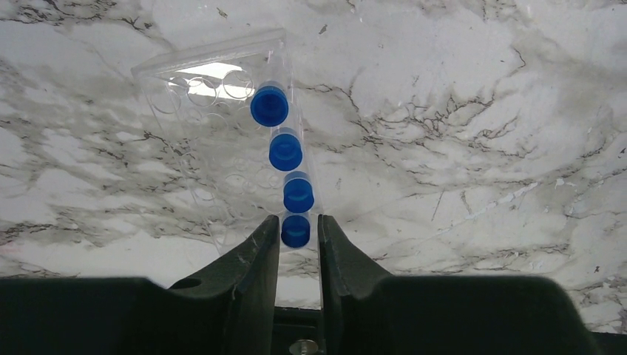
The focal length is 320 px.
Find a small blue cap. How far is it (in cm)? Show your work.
Pixel: (268, 103)
Edge pixels: (269, 85), (269, 126)
Apparent span = 126 - 85 = 41 px
Real span ~ 1.4 cm
Depth = focal length * real span / apparent span = 320 * 1.4 / 41 = 10.9 cm
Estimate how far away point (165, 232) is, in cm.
24.7
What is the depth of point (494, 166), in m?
0.23
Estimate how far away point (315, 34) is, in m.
0.18
